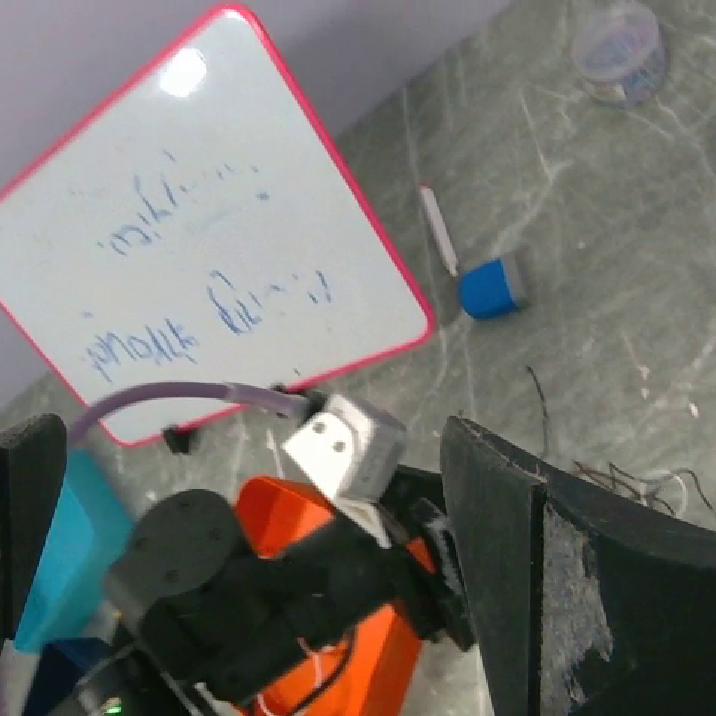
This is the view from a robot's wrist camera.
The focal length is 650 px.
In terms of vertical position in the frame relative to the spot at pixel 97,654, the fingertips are further up.
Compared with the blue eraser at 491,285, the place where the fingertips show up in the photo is lower.
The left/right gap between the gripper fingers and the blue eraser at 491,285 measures 18.1 centimeters right.
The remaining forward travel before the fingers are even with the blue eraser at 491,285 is 30.4 centimeters.
